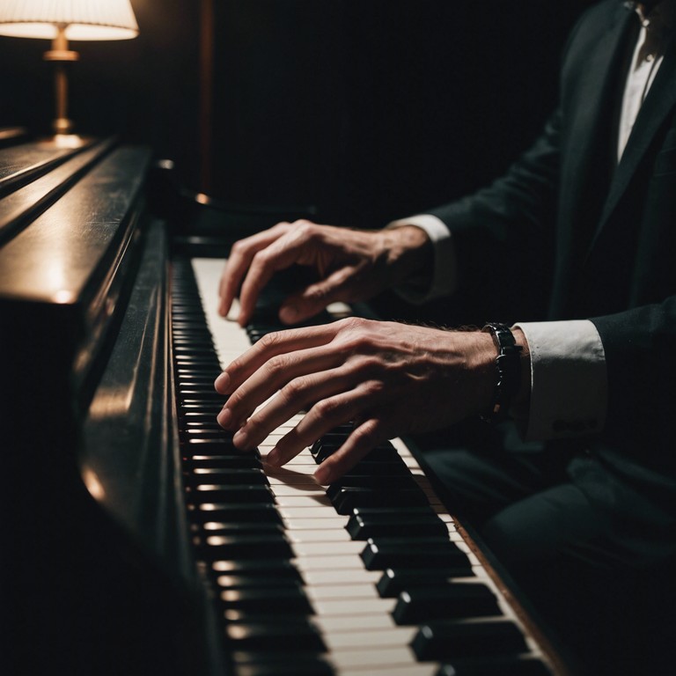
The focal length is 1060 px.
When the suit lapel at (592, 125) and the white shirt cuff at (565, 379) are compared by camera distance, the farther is the suit lapel.
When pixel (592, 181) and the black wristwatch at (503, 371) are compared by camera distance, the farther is pixel (592, 181).
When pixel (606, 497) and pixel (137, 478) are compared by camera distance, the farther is pixel (606, 497).
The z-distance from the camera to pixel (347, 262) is 97 centimetres.
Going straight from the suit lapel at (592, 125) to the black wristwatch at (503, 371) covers 35 centimetres.
